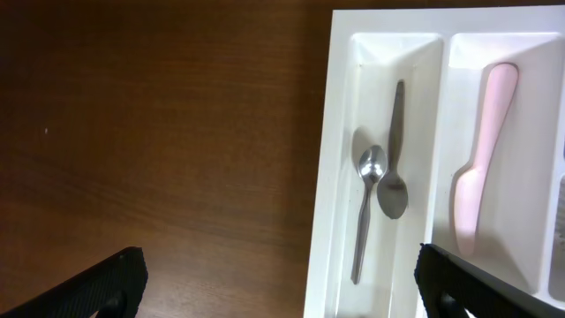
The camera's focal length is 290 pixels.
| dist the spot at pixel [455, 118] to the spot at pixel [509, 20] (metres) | 0.086 |
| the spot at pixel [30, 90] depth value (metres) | 0.386 |
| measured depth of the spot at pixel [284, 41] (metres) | 0.307 |
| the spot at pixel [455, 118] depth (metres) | 0.268 |
